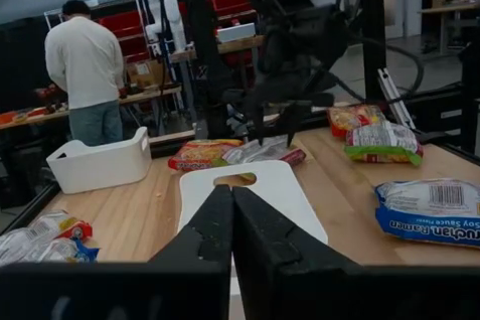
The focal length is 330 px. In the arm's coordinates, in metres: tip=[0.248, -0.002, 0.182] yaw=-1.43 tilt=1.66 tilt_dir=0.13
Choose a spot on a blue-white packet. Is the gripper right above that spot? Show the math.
Blue-white packet: pixel (448, 212)
Going straight down, the gripper lands: below the image
Gap right in the image ≈ 0.216 m
Gap up in the image ≈ 0.205 m
Image right, in the arm's axes = (cos(yaw), sin(yaw)) = (cos(-1.43), sin(-1.43)) = (0.140, -0.990)
Image up, in the arm's axes = (-sin(yaw), cos(yaw)) = (0.990, 0.140)
Move = gap right · image right + gap up · image up = 0.216 · (0.140, -0.990) + 0.205 · (0.990, 0.140) = (0.233, -0.185) m
New position = tip + move = (0.248, -0.002) + (0.233, -0.185) = (0.481, -0.187) m
Length of the move = √(0.233² + (-0.185)²) = 0.298 m
Lined up (within 0.02 m)? 0.298 ≥ 0.02, so no
